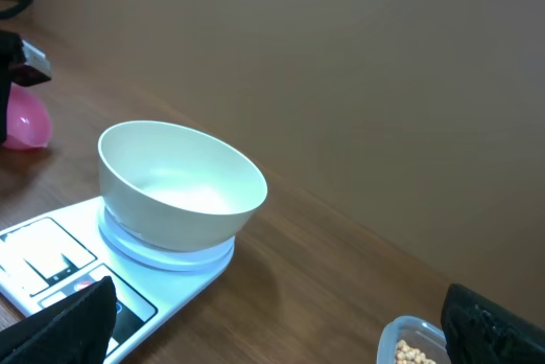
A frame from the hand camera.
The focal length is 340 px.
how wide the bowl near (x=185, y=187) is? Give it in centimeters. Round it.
15 cm.
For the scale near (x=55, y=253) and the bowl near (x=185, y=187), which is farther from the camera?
The bowl.
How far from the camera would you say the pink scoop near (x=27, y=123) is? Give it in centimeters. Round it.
40 cm.
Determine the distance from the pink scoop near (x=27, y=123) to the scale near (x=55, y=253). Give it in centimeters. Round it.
21 cm.
